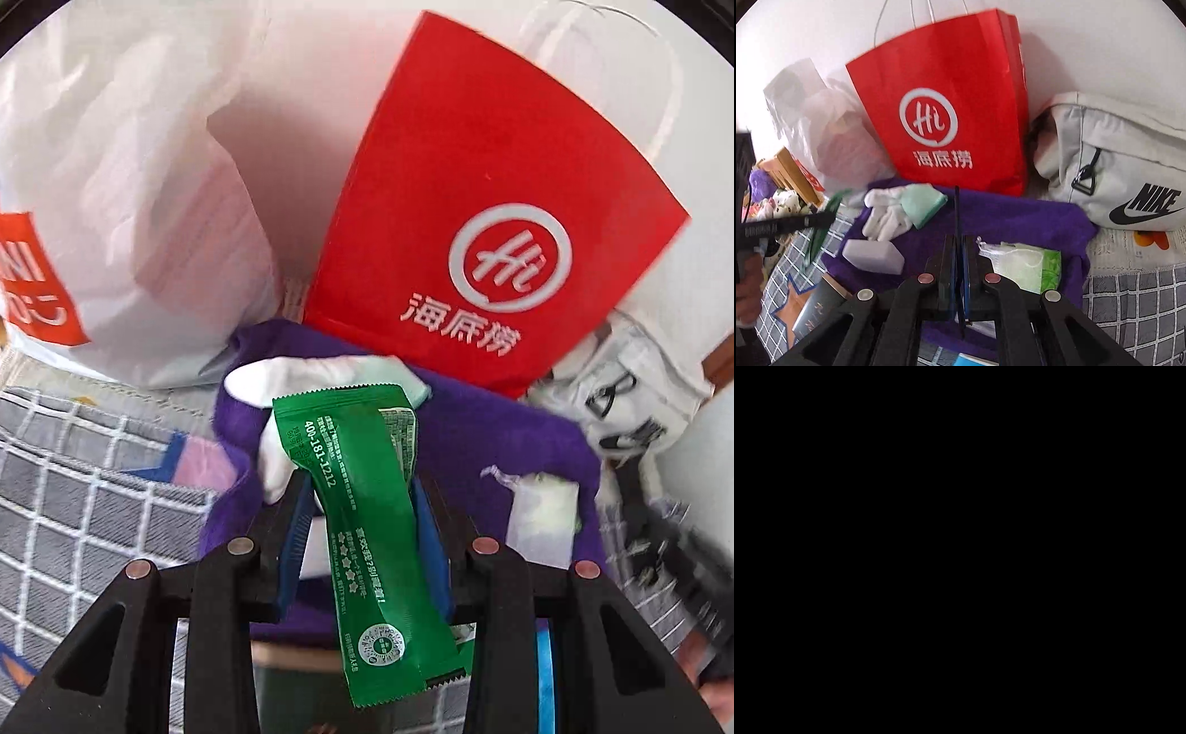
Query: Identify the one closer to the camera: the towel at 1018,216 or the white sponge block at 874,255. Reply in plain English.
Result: The white sponge block is nearer.
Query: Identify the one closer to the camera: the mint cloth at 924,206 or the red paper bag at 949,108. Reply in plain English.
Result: The red paper bag is nearer.
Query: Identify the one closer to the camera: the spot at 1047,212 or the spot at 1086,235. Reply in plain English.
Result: The spot at 1086,235 is nearer.
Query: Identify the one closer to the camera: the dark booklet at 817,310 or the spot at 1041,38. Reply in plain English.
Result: The dark booklet at 817,310 is nearer.
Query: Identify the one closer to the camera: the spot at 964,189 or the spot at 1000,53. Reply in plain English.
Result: The spot at 1000,53 is nearer.
